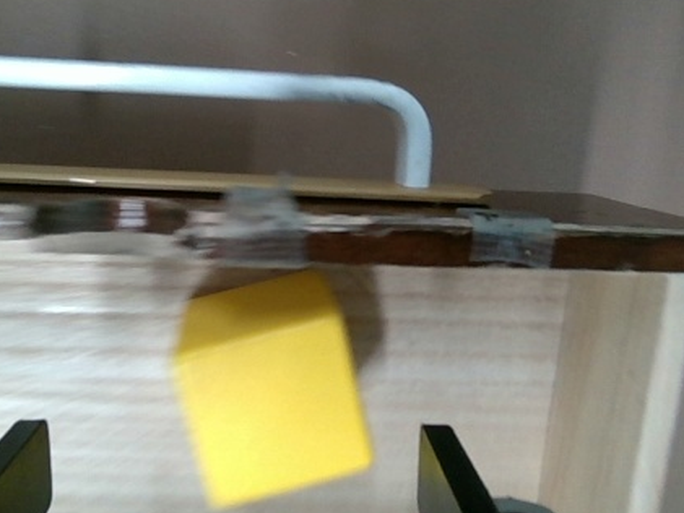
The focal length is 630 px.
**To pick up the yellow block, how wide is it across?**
5.3 cm

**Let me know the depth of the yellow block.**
18.9 cm

